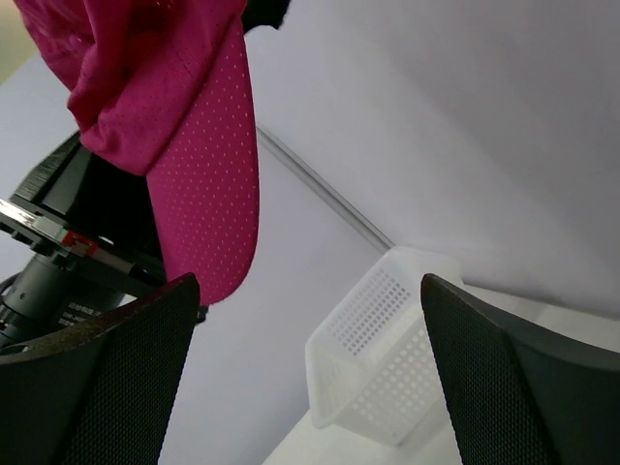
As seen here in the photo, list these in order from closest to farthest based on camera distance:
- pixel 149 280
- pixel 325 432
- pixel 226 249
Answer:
1. pixel 226 249
2. pixel 149 280
3. pixel 325 432

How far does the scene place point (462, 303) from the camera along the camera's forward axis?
110 millimetres

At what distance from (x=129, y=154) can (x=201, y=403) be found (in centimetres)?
76.8

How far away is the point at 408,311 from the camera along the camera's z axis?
733 millimetres

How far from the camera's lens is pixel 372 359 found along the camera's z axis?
0.72 m

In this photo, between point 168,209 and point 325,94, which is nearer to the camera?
point 168,209

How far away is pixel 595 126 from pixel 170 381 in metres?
0.24

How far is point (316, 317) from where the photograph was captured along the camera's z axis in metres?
0.84

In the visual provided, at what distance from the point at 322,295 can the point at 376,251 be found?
0.16 metres

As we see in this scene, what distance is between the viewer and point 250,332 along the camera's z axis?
2.696 feet

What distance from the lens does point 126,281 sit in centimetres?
21.2

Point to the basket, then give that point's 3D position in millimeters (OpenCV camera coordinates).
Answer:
[387, 368], at (82, 149, 422)

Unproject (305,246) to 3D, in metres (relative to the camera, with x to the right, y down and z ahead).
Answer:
(-0.019, 0.025, 0.835)

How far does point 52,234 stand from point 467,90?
26.7 centimetres

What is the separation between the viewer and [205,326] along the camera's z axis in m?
0.81

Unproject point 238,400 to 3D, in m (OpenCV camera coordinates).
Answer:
(-0.164, 0.359, 0.819)

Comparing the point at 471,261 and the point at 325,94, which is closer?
the point at 325,94

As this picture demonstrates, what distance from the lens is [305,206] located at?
835 millimetres
